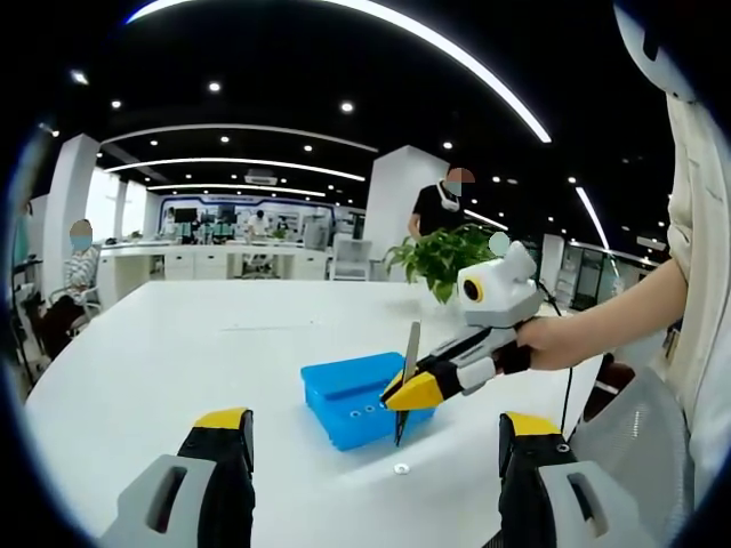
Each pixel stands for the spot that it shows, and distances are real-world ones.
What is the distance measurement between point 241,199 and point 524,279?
6025 mm

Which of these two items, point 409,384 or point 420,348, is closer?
point 409,384

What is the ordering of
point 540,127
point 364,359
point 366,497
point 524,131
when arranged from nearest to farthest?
point 366,497
point 364,359
point 540,127
point 524,131

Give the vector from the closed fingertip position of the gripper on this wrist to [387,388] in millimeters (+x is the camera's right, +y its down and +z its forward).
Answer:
(6, 29, 104)

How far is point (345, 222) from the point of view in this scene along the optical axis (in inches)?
211.34

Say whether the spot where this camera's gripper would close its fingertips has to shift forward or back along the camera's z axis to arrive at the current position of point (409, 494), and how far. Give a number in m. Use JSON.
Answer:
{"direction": "forward", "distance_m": 0.065}

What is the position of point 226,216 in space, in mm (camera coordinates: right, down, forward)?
(-3425, -1848, 4446)

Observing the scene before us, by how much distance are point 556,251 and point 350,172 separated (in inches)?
196.02

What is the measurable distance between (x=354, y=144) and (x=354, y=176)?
52.14 inches

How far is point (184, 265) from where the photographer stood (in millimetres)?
1921

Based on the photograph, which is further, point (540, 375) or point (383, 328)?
point (383, 328)

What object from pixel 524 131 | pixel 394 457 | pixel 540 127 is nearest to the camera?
pixel 394 457

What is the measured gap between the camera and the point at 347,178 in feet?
16.33

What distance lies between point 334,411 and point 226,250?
2535 mm

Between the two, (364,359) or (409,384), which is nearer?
(409,384)

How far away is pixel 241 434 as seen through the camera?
7.4cm

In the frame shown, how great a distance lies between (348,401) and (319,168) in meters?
5.27

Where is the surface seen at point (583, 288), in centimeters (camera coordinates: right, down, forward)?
(461.5, -21.6, 396.0)

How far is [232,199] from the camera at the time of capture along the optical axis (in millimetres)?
4570

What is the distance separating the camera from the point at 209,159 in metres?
3.42

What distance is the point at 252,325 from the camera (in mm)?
531

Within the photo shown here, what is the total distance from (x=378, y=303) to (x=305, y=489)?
0.76m

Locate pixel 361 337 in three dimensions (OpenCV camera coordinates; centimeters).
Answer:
(-3.9, 9.5, 57.1)

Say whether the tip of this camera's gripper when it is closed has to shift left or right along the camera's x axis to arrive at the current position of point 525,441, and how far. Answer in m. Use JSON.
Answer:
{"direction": "right", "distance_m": 0.055}

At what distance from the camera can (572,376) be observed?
0.44 metres

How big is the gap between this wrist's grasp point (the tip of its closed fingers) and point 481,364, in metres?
0.11

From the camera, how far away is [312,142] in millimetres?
3534
